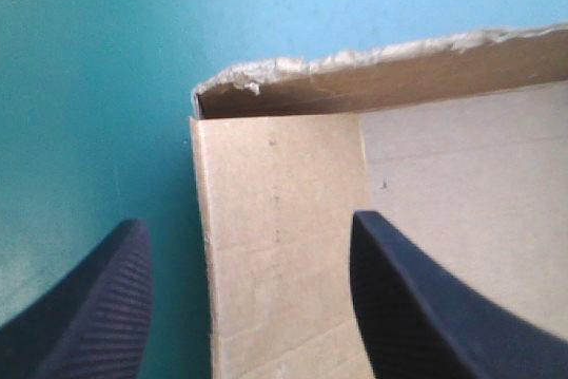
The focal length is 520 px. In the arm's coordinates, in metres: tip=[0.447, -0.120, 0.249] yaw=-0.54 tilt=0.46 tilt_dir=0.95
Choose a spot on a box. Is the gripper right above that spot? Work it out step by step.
Box: at (452, 134)
Going straight down, the gripper lands at: (235, 200)
Gap right in the picture ≈ 0.122 m
Gap up in the picture ≈ 0.034 m
Picture right, in the arm's axes = (cos(yaw), sin(yaw)) = (cos(-0.54), sin(-0.54)) = (0.858, -0.514)
Picture up, in the arm's axes = (-sin(yaw), cos(yaw)) = (0.514, 0.858)
Move = gap right × picture right + gap up × picture up = 0.122 × (0.858, -0.514) + 0.034 × (0.514, 0.858) = (0.122, -0.034) m
Goal = tip + move = (0.447, -0.120) + (0.122, -0.034) = (0.569, -0.154) m
Distance to move = √(0.122² + (-0.034)²) = 0.127 m
Lined up (within 0.02 m)? 0.127 ≥ 0.02, so no
